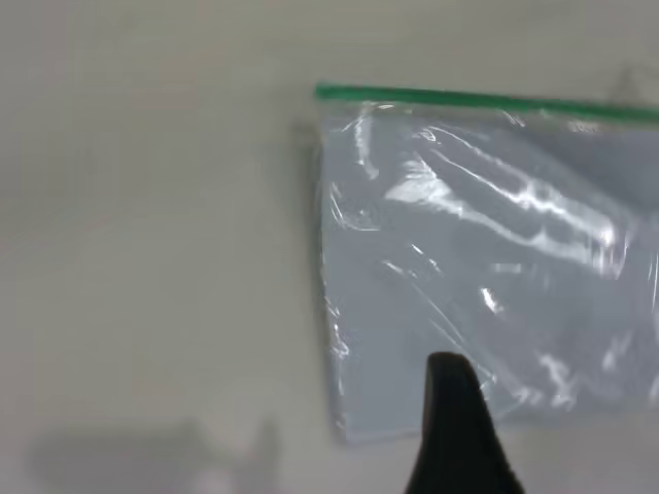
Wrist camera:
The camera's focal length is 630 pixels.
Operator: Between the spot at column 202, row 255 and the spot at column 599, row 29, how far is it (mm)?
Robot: 399 millimetres
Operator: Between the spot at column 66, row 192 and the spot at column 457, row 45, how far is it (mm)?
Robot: 317 millimetres
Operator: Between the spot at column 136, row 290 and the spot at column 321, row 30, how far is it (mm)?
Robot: 245 millimetres
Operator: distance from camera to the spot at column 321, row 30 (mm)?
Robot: 491 millimetres
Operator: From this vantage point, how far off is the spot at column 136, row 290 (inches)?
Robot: 15.9 inches
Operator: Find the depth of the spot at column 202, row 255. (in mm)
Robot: 421 millimetres
